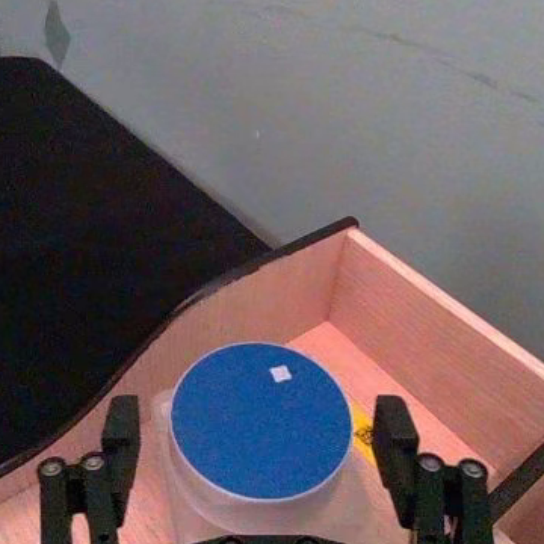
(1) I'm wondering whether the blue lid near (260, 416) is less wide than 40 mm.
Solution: Nope
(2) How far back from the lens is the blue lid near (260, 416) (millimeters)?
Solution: From where the picture was taken, the blue lid near (260, 416) is about 170 mm away.
